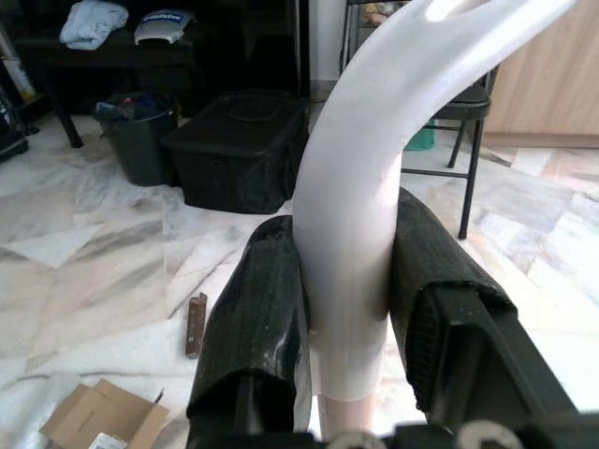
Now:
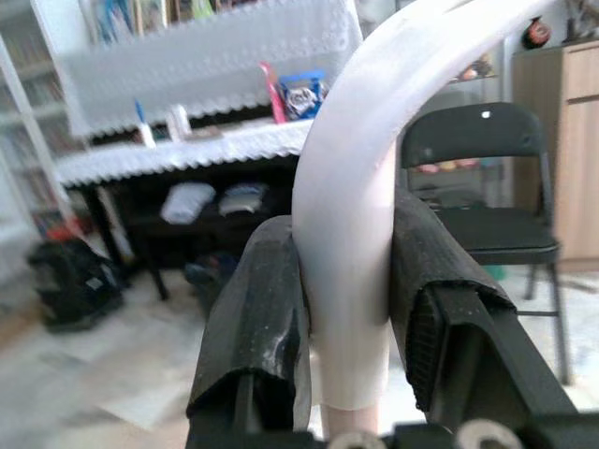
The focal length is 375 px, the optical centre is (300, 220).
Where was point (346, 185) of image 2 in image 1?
moved
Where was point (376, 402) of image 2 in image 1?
on the gripper
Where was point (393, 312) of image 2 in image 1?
on the gripper
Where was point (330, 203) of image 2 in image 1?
moved
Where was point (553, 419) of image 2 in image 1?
on the gripper
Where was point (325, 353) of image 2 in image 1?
moved
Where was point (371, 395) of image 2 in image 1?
on the gripper
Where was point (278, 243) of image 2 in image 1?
on the gripper
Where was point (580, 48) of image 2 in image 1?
out of view
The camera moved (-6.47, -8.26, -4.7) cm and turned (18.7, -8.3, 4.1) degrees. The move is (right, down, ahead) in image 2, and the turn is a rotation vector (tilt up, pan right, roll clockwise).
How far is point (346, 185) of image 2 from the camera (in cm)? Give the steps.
In image 1: it moved, so can't triangulate
Depth ~ 6.8 cm
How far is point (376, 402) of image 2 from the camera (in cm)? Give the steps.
In image 1: it moves with the camera, so can't triangulate
Depth ~ 10.7 cm
